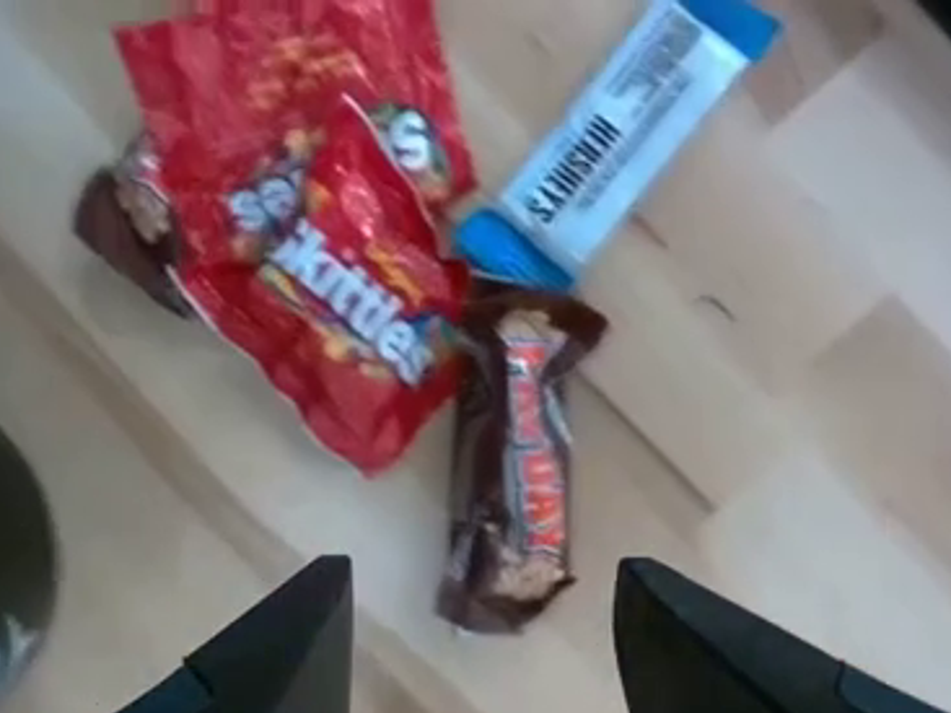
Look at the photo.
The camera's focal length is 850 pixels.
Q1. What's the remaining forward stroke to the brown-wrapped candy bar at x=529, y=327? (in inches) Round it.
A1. 5

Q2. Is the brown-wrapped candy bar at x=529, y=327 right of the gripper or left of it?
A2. right

